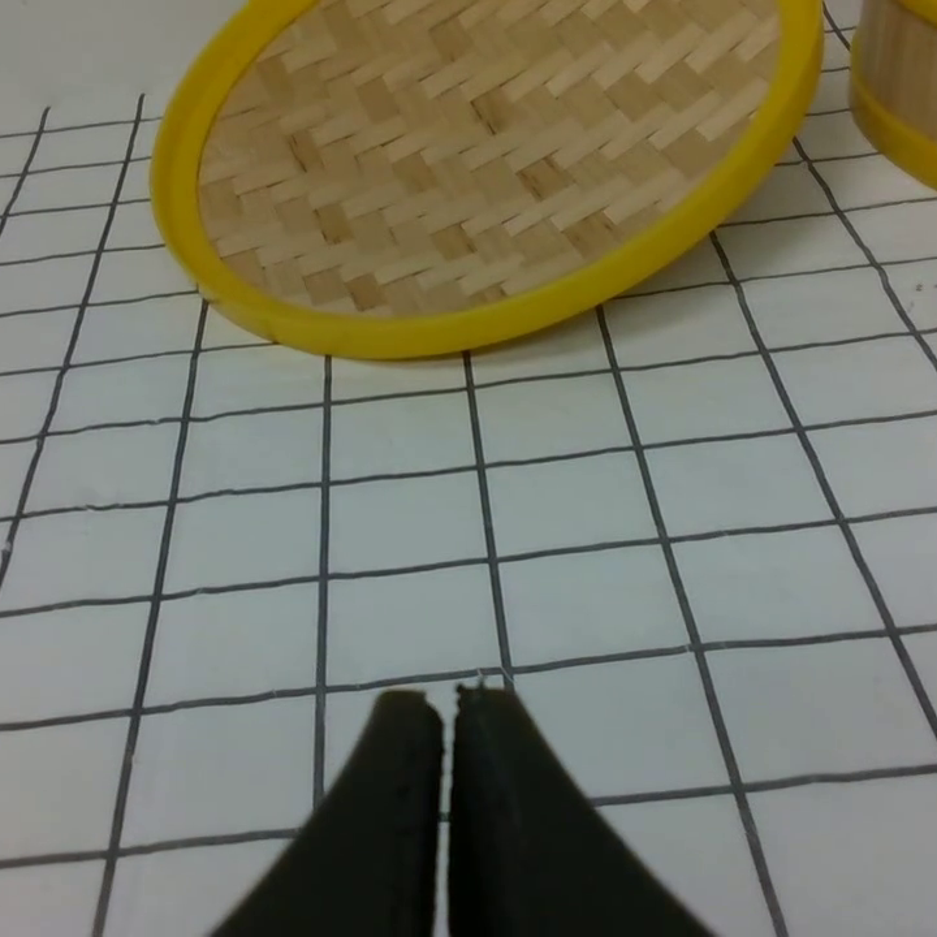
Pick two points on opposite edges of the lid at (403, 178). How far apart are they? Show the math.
Physical span: about 21.9 cm
Edges: (151, 178), (761, 178)
Span in pixels = 761 - 151 = 610 px
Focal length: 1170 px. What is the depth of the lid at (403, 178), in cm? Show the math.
Distance from the camera = focal length * physical span / span in pixels = 1170 * 21.9 / 610 = 42.0 cm
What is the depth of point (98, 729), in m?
0.287
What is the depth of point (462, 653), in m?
0.296
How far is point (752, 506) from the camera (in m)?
0.329
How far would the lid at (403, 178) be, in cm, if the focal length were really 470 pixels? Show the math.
Distance from the camera = focal length * physical span / span in pixels = 470 * 21.9 / 610 = 16.9 cm
